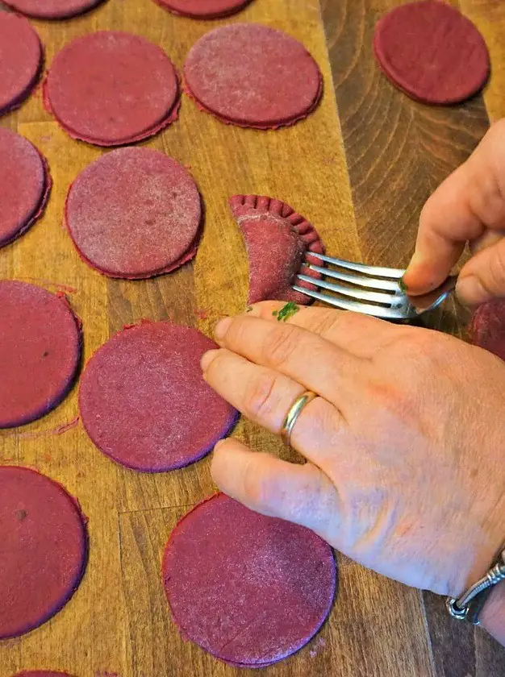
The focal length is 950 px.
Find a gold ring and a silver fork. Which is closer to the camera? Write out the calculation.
Gold ring: pixel (295, 414), depth ≈ 37.1 cm
Silver fork: pixel (370, 289), depth ≈ 46.3 cm
Depths: 37.1 < 46.3
Closer to the camera: gold ring
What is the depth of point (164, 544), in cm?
42.2
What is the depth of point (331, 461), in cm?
36.4
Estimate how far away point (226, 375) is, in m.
0.393
